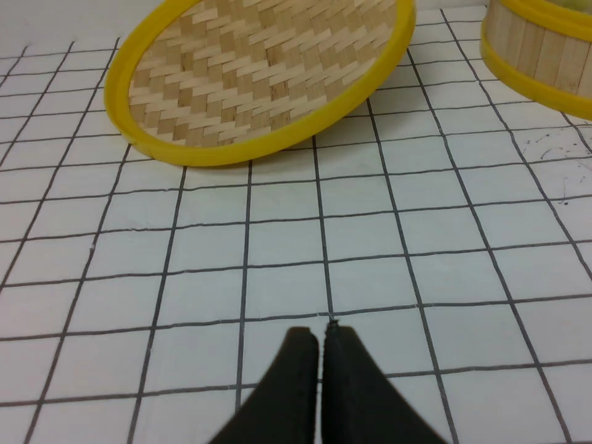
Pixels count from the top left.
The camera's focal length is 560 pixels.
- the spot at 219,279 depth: 32.0cm
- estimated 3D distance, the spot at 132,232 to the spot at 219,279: 7.5cm
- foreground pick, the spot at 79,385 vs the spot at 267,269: the spot at 79,385
